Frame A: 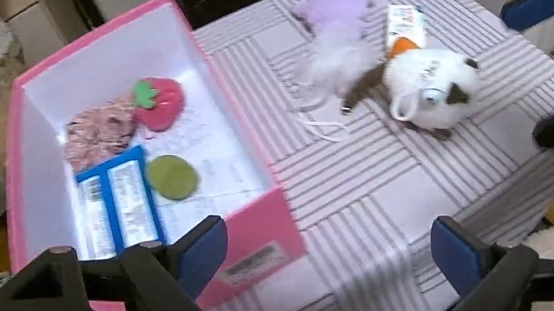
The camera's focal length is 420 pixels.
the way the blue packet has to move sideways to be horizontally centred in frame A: right.
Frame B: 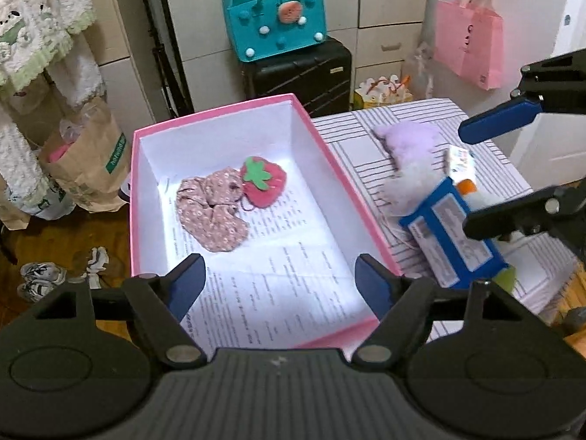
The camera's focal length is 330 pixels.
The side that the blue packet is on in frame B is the right.
